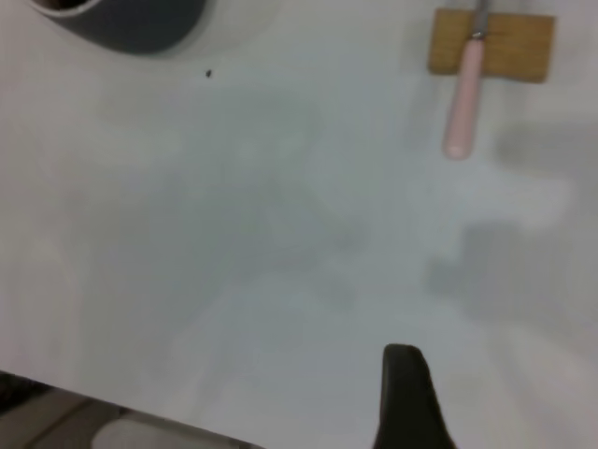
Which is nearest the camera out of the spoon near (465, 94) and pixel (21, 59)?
The spoon near (465, 94).
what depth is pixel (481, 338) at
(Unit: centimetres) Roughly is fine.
About 34 centimetres.
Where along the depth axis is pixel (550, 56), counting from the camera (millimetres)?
About 297 millimetres.
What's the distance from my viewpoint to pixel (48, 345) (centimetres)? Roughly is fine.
About 44 centimetres.
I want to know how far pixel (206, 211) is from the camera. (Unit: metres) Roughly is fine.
About 0.39 metres.
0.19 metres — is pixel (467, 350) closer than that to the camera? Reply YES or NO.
NO.
